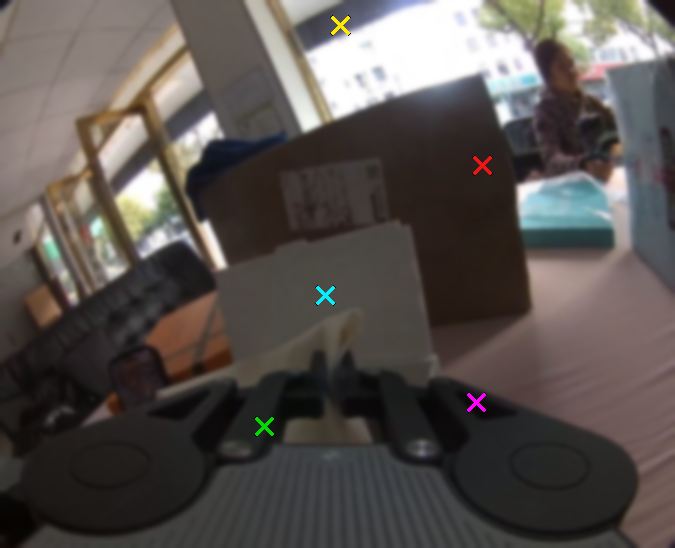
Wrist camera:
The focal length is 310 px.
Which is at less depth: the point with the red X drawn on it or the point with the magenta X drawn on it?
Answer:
The point with the magenta X drawn on it.
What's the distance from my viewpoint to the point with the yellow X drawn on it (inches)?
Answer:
105.5 inches or so.
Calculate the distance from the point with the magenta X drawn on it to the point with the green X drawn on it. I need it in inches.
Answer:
My estimate is 2.1 inches.
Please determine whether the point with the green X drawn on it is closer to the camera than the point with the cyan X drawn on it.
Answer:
yes
